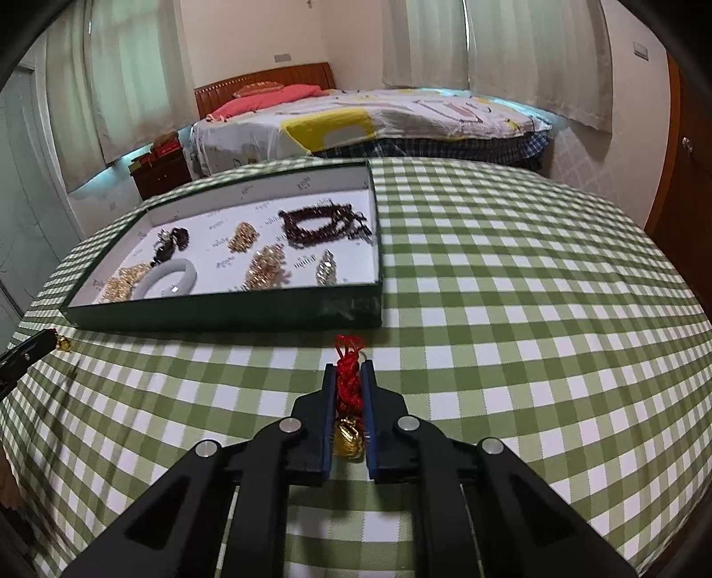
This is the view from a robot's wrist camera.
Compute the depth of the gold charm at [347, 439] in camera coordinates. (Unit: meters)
0.107 meters
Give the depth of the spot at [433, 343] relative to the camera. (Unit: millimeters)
147 millimeters
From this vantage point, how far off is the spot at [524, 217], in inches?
9.4 inches
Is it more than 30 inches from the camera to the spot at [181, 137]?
Yes
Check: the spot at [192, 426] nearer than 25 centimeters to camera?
Yes
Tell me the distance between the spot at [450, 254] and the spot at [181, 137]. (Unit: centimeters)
250.4 centimeters
